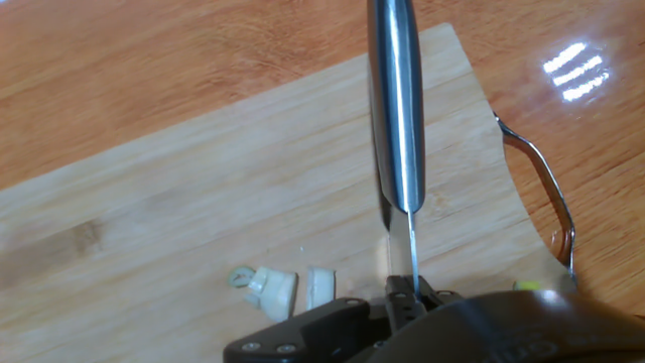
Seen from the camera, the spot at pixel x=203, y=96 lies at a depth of 0.30m.
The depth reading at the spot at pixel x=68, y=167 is 0.27m.
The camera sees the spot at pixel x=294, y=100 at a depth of 0.28m.
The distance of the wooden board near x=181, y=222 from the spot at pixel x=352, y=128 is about 0.12m.
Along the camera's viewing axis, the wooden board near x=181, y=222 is 0.27m out.
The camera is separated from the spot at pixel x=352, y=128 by 0.28m.
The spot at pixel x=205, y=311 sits 0.26m from the camera.
